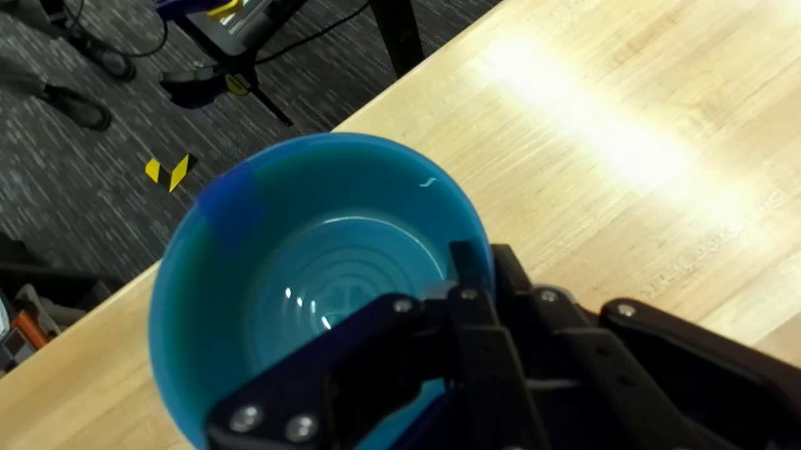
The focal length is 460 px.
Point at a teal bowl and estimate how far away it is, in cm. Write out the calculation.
Location: (194, 325)
Endpoints: (150, 348), (445, 174)
Size in pixels = sqrt((445 - 150)^2 + (348 - 174)^2) = 342 px
Real size ≈ 12.4 cm
Depth = focal length * real size / size in pixels = 460 * 12.4 / 342 = 16.7 cm
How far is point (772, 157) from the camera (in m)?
0.30
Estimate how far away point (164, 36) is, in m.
1.58
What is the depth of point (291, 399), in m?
0.09
